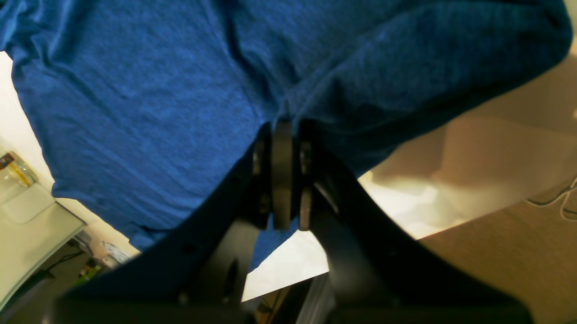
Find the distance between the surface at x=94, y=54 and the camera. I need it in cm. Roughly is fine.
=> Somewhere near 18 centimetres.
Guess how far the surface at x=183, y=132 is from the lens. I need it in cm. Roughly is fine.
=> 19 centimetres from the camera.
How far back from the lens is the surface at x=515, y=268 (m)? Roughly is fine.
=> It's roughly 1.08 metres from the lens.
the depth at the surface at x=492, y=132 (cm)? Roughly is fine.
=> 10 centimetres.
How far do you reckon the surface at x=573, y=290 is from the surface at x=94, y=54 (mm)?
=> Looks like 1697 millimetres.
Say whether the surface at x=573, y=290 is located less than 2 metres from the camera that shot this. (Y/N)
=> Y
